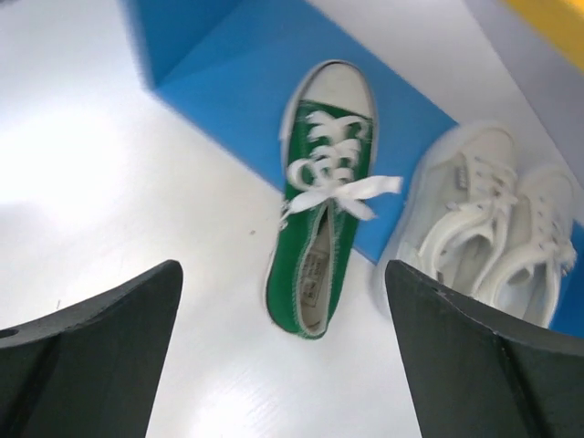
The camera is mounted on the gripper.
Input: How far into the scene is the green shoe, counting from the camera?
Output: 26.9 cm
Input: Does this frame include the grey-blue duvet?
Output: no
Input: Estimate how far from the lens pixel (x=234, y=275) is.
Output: 33.1 cm
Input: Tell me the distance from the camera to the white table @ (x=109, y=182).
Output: 32.1 cm
